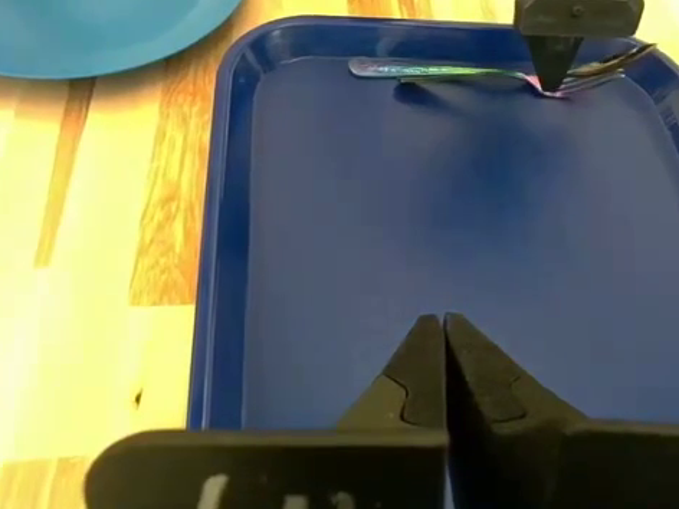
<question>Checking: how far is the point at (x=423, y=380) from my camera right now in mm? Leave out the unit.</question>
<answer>71</answer>
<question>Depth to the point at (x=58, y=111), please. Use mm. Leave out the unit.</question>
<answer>325</answer>
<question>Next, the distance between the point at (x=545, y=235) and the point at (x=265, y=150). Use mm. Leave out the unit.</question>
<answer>191</answer>
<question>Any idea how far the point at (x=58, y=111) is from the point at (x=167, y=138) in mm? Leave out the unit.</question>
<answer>74</answer>
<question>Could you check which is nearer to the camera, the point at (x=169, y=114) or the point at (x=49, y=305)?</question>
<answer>point at (x=49, y=305)</answer>
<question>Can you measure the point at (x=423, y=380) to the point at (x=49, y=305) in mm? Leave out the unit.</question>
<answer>253</answer>
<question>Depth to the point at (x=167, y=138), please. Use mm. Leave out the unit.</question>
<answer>317</answer>
